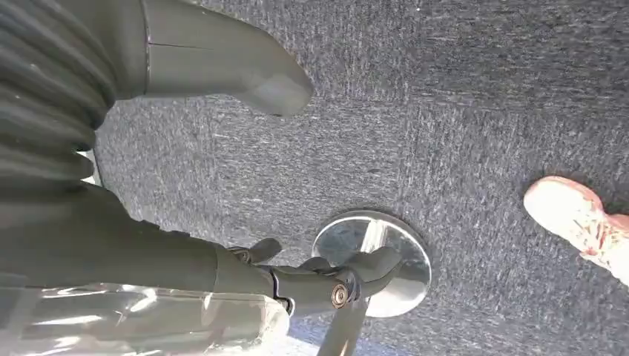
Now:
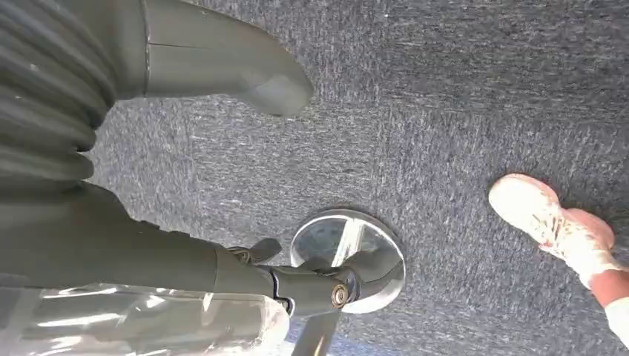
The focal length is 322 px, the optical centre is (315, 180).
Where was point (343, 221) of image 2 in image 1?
[367, 222]
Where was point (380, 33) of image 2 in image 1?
[411, 27]
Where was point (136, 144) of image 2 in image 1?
[159, 141]
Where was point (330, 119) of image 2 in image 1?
[356, 117]
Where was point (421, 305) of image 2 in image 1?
[447, 311]
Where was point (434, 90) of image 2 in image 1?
[467, 87]
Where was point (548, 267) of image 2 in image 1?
[587, 276]
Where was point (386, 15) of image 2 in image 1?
[418, 9]
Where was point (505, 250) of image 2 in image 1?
[540, 256]
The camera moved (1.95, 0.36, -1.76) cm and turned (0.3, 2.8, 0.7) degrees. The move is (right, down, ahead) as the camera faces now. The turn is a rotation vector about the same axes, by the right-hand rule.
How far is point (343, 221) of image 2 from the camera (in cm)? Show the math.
Same point in image 1: (367, 222)
Lens distortion: small
Without the rotation = (367, 222) rotated by (-0.3, -2.8, -0.7) degrees = (352, 223)
Parallax in x = 352 - 343 = 9 px, too small to triangulate
Depth ≈ 76.5 cm
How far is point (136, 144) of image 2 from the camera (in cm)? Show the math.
Same point in image 1: (159, 141)
Lens distortion: small
Without the rotation = (159, 141) rotated by (-0.3, -2.8, -0.7) degrees = (139, 144)
Parallax in x = 139 - 136 = 3 px, too small to triangulate
Depth ≈ 89.5 cm
